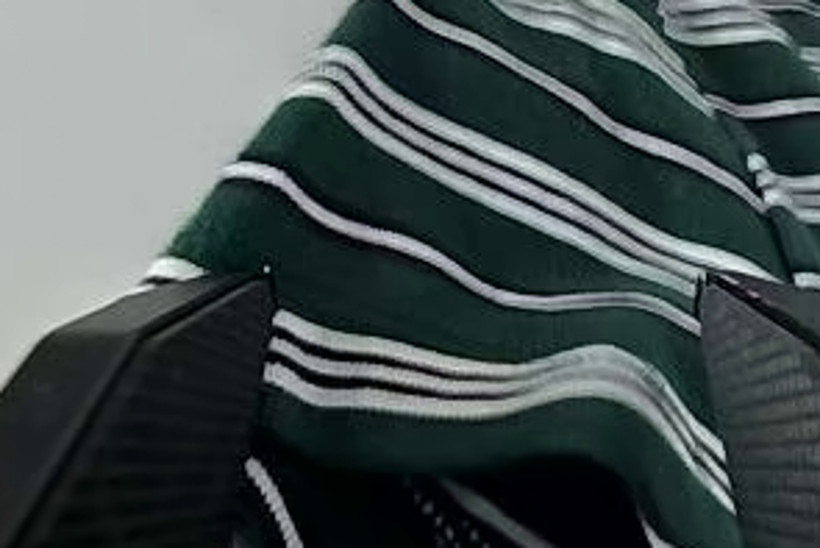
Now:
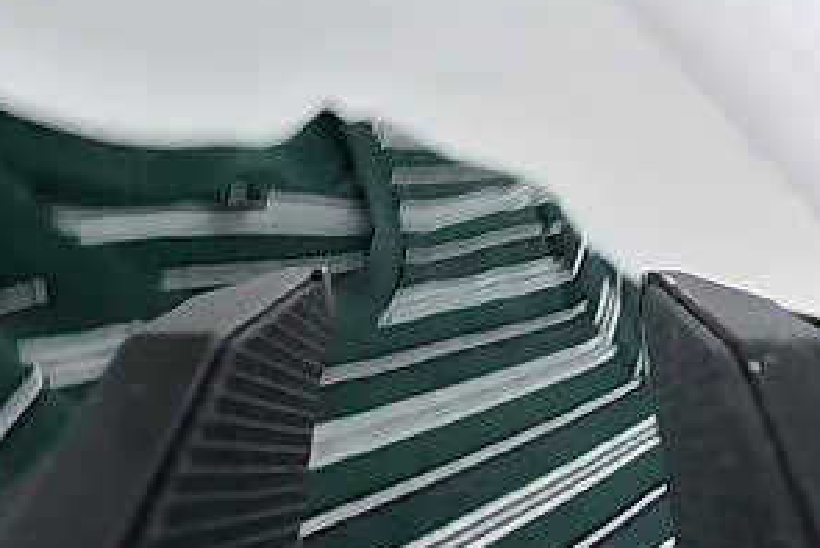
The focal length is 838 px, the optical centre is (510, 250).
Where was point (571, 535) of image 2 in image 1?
out of view
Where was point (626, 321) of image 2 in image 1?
out of view
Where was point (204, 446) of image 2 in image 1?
on the gripper
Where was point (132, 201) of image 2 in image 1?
out of view
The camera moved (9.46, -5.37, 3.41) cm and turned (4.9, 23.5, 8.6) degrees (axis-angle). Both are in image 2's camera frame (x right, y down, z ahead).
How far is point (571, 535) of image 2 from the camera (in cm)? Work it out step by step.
In image 1: out of view, so can't triangulate
Depth by eye ≈ 25.3 cm
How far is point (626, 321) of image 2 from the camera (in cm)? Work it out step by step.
In image 1: out of view, so can't triangulate
Depth by eye ≈ 35.8 cm
